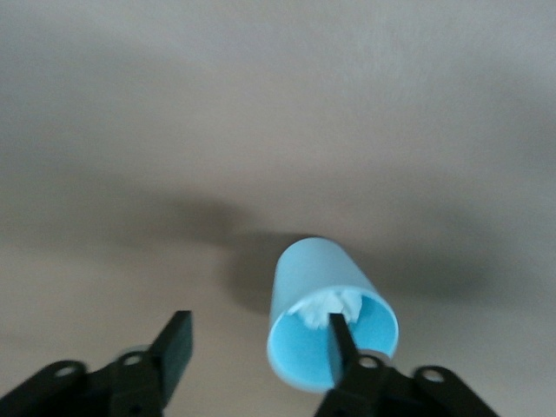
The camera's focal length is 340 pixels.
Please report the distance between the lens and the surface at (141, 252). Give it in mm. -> 261mm.
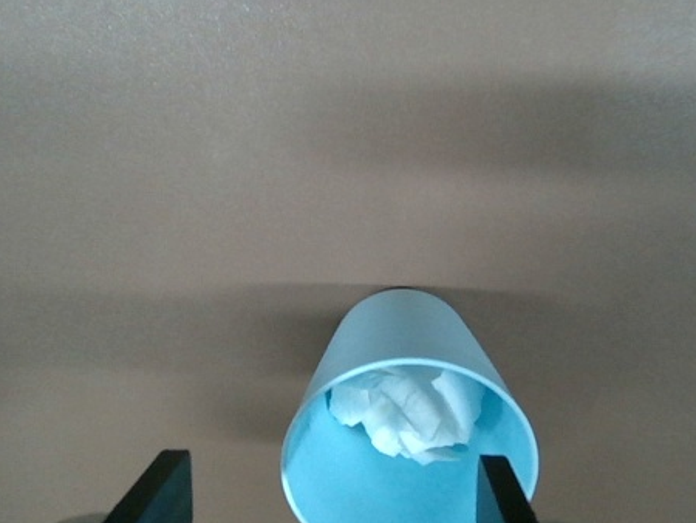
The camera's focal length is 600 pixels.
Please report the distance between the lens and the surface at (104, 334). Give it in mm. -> 259mm.
